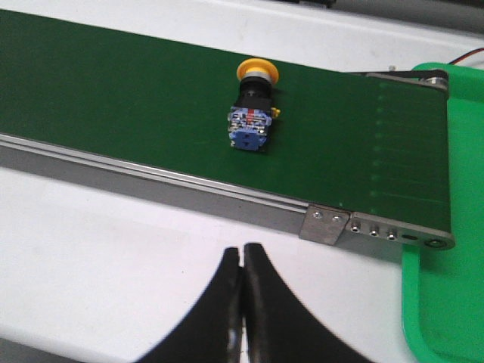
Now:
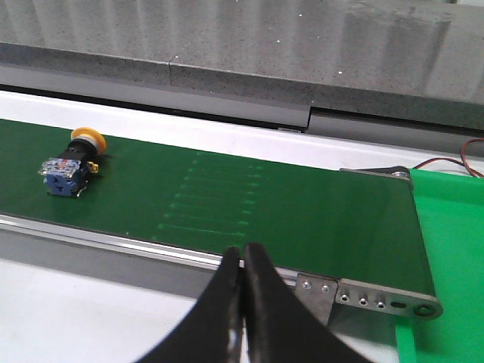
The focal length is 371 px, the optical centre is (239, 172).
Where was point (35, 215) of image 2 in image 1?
[31, 133]
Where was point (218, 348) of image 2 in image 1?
on the gripper
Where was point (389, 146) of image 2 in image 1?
[429, 27]
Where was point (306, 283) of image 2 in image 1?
[317, 214]
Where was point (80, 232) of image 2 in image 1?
[81, 154]
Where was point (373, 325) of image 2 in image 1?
[380, 242]
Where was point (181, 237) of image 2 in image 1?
[188, 161]
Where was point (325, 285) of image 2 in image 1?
[336, 216]
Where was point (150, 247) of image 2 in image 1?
[156, 172]
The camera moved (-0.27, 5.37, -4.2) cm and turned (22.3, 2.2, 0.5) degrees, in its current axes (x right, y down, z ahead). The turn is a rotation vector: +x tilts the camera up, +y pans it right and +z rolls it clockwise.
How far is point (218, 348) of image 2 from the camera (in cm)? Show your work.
Same point in image 1: it moves with the camera, so can't triangulate
Estimated depth ≈ 6.4 cm
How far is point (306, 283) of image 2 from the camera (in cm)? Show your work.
Same point in image 1: (317, 214)
Lens distortion: small
Without the rotation = (317, 214) rotated by (-22.3, -2.2, -0.5) degrees = (312, 374)
Disparity in y = 374 − 283 = 91 px
Pixels from centre = 374 − 172 = 202 px
Depth = (focal length × move down − pixels from centre × move ahead) ÷ disparity = (371 × 5.37 − 202 × (-4.2)) ÷ 91 = (1992.27 − (-848.4)) ÷ 91 = 2840.67 ÷ 91 = 31.2 cm
